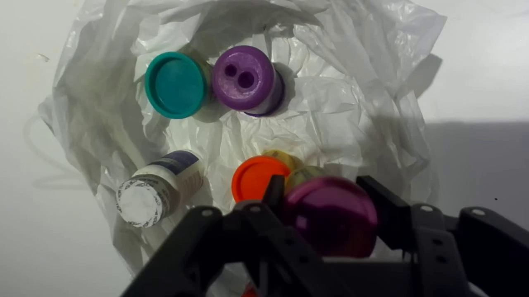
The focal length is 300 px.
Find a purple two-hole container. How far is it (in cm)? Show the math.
Pixel: (249, 83)
Opposite edges: (235, 109), (263, 53)
Apparent size = sqrt((263 - 235)^2 + (109 - 53)^2) = 63 px
True size ≈ 4.4 cm
Depth = focal length * true size / apparent size = 300 * 4.4 / 63 = 21.0 cm
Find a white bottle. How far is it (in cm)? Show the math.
Pixel: (167, 180)
Opposite edges: (122, 217), (197, 156)
Apparent size = sqrt((197 - 122)^2 + (217 - 156)^2) = 97 px
True size ≈ 8.5 cm
Depth = focal length * true size / apparent size = 300 * 8.5 / 97 = 26.3 cm
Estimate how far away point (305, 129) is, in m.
0.260
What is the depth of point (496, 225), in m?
0.110
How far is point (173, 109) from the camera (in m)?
0.241
